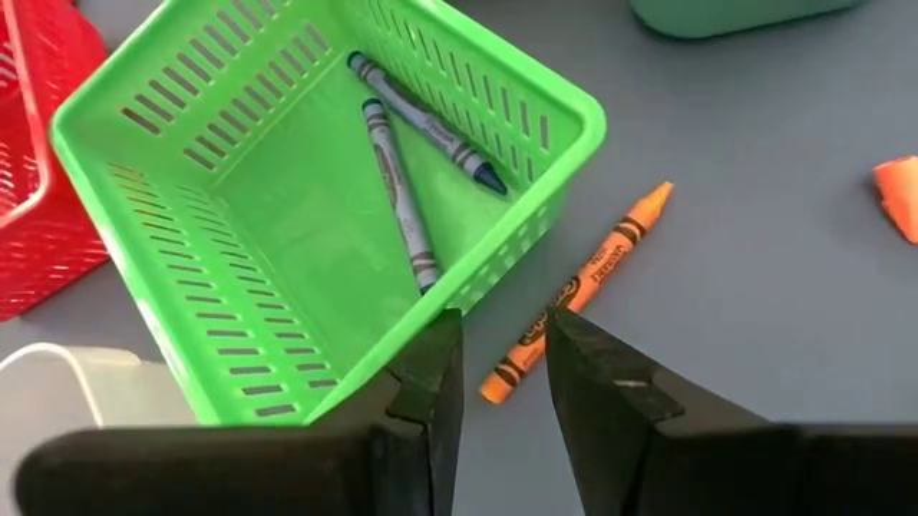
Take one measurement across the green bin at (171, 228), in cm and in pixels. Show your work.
Actual size: about 12.1 cm
Edge pixels: (131, 291), (487, 30)
Size in pixels = sqrt((487 - 131)^2 + (291 - 30)^2) = 441 px
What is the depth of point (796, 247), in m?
0.143
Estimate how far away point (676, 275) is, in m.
0.151
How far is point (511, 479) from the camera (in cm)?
14.8
